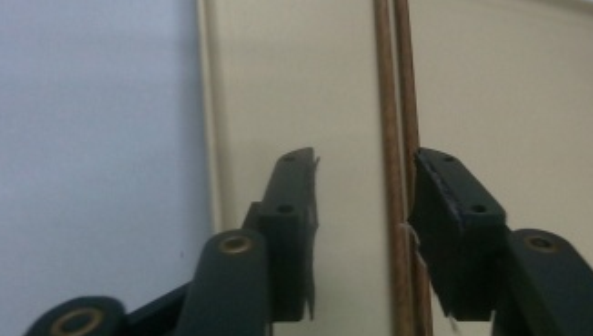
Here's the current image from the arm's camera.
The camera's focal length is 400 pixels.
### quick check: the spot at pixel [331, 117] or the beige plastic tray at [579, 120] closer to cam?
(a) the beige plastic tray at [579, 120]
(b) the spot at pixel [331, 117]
(b) the spot at pixel [331, 117]

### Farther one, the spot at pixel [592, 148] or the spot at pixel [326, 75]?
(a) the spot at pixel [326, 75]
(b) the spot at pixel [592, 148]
(b) the spot at pixel [592, 148]

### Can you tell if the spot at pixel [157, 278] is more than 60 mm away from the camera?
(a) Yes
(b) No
(a) Yes

